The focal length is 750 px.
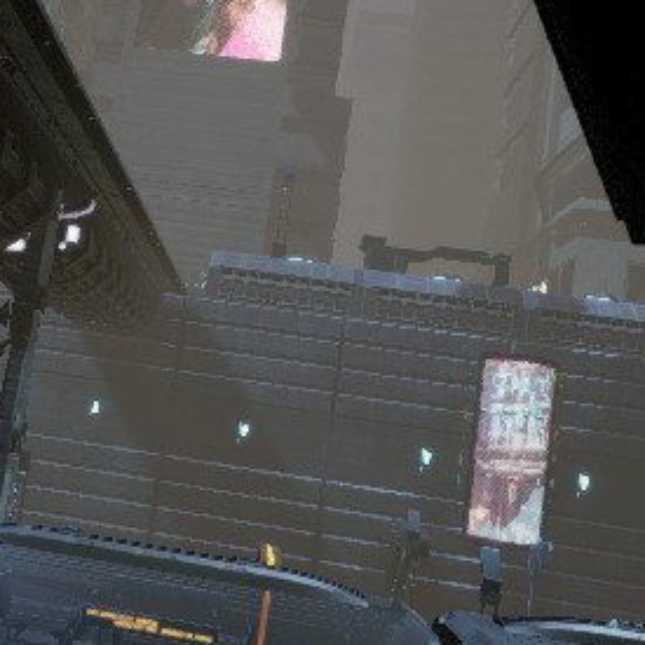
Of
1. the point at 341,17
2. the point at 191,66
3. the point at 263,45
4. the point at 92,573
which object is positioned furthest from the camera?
the point at 263,45

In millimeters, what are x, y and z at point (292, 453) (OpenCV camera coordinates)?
(-1294, 4846, 27730)

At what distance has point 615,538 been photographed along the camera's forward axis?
28.1 metres

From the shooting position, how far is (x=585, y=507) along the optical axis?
2839cm

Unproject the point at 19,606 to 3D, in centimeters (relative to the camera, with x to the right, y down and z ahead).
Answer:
(-1066, 999, 2482)

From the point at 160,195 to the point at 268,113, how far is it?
7387 mm

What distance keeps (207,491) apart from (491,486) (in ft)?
33.4

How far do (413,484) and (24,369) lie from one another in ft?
55.9

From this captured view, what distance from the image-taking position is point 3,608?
1141 cm

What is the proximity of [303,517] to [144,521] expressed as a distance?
5.80 metres

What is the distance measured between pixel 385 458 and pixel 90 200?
52.2 feet

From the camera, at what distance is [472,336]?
28.8 meters

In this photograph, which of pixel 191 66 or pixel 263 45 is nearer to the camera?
pixel 191 66

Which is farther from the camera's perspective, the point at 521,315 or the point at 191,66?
the point at 191,66

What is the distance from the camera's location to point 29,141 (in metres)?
11.9

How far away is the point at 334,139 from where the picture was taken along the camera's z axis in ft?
145

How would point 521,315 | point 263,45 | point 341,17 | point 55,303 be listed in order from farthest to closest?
point 263,45
point 341,17
point 521,315
point 55,303

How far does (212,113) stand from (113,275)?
76.2ft

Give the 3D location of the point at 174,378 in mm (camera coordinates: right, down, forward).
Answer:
(-5732, 2153, 27939)

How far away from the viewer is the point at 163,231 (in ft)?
130

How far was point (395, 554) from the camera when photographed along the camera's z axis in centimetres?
2608

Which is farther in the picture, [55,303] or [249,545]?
[249,545]

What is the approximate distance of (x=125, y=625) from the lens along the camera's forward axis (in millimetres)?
9966
